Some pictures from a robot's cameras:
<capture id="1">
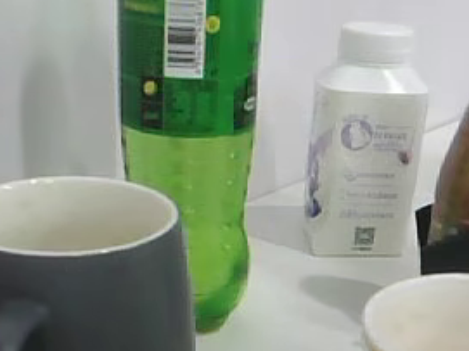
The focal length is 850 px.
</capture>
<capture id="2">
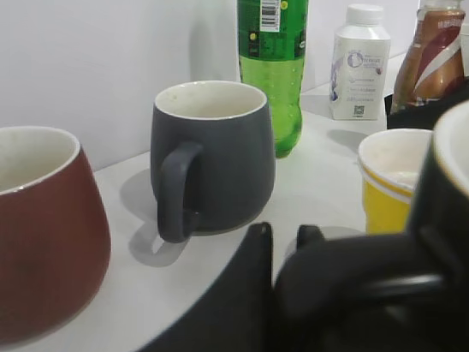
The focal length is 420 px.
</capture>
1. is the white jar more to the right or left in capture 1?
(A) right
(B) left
(A)
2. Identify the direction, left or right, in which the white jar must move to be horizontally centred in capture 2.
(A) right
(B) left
(B)
